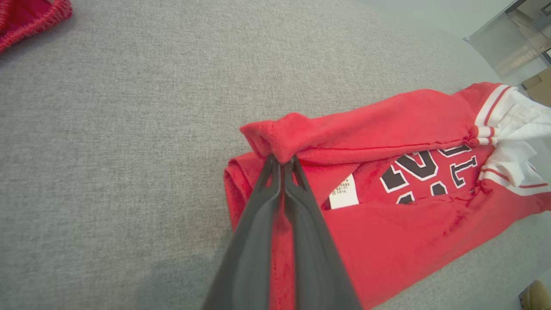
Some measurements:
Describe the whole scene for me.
A red garment with dark, white-outlined lettering and white striped trim lies on a grey fabric surface, with dark gripper jaws reaching its near edge. Another piece of red cloth pokes in at the top left. Part of the room shows past the surface at the top right.

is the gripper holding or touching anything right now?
Yes, the jaw tips are at the edge of the red garment and look to be pinching it.

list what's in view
A garment with lettering and striped trim, a grey fabric surface, another piece of cloth in the top left corner, and the dark gripper jaws.

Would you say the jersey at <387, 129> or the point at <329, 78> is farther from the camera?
the point at <329, 78>

